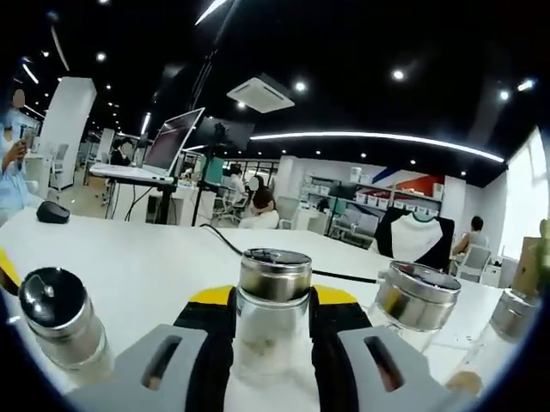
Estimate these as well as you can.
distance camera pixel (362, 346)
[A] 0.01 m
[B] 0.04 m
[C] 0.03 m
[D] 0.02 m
B
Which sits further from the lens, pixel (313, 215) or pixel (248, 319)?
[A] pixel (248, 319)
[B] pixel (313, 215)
B
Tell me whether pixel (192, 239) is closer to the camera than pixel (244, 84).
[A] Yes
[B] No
A
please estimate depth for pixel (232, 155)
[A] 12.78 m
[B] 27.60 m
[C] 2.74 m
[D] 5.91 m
D
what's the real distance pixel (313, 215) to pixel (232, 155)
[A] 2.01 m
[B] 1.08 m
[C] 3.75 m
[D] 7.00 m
C
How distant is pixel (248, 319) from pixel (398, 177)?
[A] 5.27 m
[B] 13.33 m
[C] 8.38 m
A
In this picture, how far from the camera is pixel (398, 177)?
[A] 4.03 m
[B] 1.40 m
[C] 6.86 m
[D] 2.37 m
A
